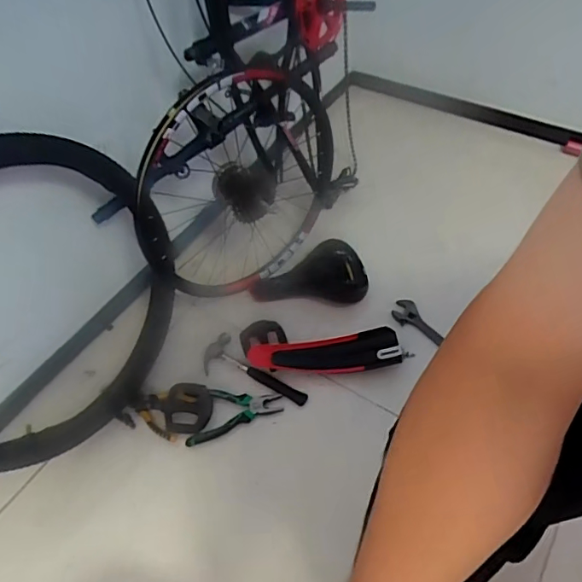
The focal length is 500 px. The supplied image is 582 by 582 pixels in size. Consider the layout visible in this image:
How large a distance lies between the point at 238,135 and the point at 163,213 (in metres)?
0.20

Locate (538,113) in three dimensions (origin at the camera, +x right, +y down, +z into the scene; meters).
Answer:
(0.452, -0.326, 0.923)

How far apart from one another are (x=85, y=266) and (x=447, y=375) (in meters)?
0.73

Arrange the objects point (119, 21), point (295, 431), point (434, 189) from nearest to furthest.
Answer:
1. point (119, 21)
2. point (295, 431)
3. point (434, 189)

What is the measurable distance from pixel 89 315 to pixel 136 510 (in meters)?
0.35

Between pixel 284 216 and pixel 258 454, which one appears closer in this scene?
pixel 258 454

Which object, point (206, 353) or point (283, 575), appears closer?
point (283, 575)

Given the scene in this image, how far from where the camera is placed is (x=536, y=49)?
32.72 inches

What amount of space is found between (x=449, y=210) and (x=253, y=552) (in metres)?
0.83

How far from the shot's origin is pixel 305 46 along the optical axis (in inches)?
38.67

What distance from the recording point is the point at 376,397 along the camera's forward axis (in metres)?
0.94

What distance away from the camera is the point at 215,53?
75.7 cm

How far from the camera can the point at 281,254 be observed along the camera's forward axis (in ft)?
3.67

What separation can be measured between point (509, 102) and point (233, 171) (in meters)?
0.51

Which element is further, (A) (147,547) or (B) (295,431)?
(B) (295,431)

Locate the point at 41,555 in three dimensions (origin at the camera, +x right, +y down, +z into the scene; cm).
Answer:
(-39.6, 41.9, 80.0)

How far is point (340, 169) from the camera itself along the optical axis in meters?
1.25

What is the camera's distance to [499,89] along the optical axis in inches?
33.68

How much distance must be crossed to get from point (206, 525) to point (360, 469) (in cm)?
28.3

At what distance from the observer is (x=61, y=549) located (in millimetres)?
805

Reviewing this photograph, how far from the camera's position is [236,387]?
98.1 centimetres

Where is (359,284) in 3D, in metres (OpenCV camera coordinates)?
(0.146, -0.014, 1.070)

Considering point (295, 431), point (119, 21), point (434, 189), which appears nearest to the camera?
point (119, 21)
